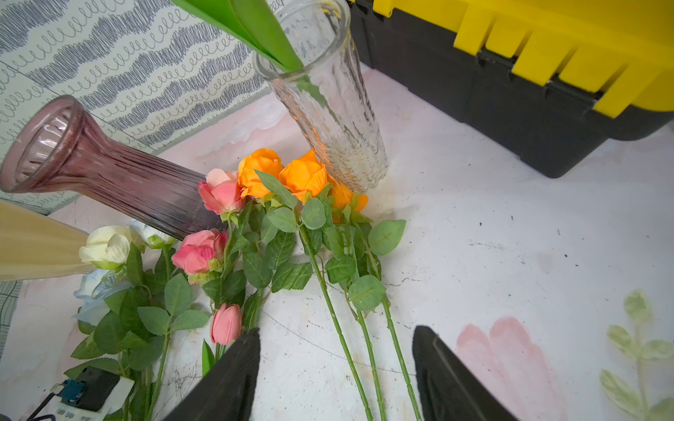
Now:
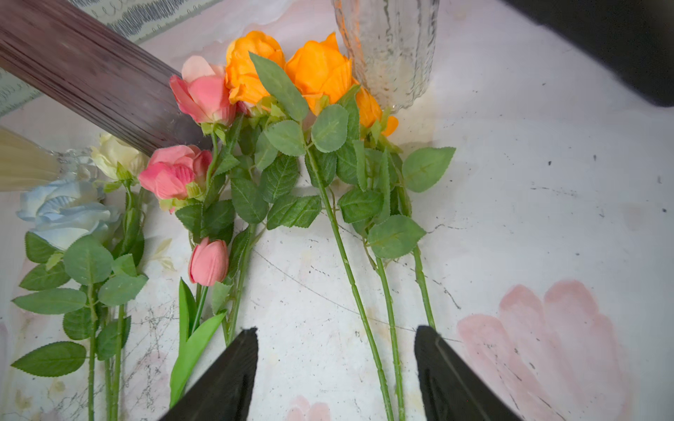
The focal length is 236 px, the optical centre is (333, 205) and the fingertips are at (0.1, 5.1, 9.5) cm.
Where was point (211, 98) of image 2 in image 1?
[228, 195]
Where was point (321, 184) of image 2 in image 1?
[311, 252]
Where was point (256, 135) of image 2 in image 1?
[261, 216]
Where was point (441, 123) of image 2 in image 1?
[399, 197]
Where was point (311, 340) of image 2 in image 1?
[311, 387]
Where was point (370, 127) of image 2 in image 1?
[343, 209]
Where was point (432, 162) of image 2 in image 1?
[391, 231]
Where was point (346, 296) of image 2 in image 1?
[337, 345]
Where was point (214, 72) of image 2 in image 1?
[229, 178]
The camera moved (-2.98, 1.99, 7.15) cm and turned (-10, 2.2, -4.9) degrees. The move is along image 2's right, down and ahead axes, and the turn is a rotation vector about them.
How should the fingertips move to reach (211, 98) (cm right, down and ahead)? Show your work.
Match in image 1: (228, 195)
Lens distortion: small, but non-square pixels can throw off triangulation
Estimated depth ≈ 23.2 cm
Right of the camera ≈ -12.1 cm
Down from the camera ≈ -9.8 cm
From the fingertips = (right, down, depth) - fingertips = (-12.1, -9.8, 23.2) - (0.1, 5.1, 9.5) = (-12.2, -14.9, 13.7) cm
Between the fingers? no
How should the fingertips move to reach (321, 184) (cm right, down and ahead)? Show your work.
Match in image 1: (311, 252)
Lens distortion: small, but non-square pixels can throw off triangulation
Estimated depth ≈ 23.0 cm
Right of the camera = (x - centre x) * depth / focal length = (321 - 333) * 23.0 / 236 = -1.2 cm
Down from the camera = (y - centre y) * depth / focal length = (184 - 205) * 23.0 / 236 = -2.0 cm
From the fingertips = (right, down, depth) - fingertips = (-1.2, -2.0, 23.0) - (0.1, 5.1, 9.5) = (-1.3, -7.1, 13.5) cm
Between the fingers? no
